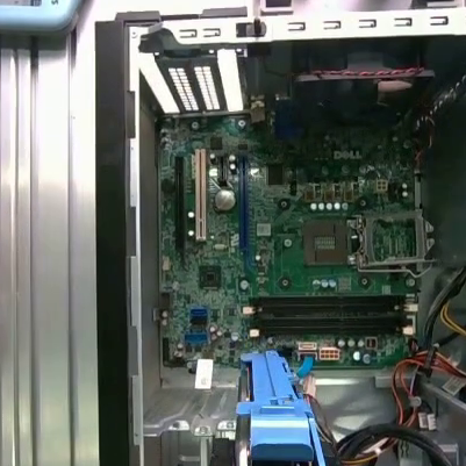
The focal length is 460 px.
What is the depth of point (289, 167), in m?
0.442
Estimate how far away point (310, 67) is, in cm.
30.1
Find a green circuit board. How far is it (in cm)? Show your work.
Position in the image: (274, 236)
Opposite edges: (159, 241), (420, 244)
Size in the image = √((420 − 159)² + (244 − 241)²) = 261 px
Actual size ≈ 24.8 cm
Depth = focal length × actual size ÷ size in the image = 460 × 24.8 ÷ 261 = 43.7 cm
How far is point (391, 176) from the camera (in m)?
0.438
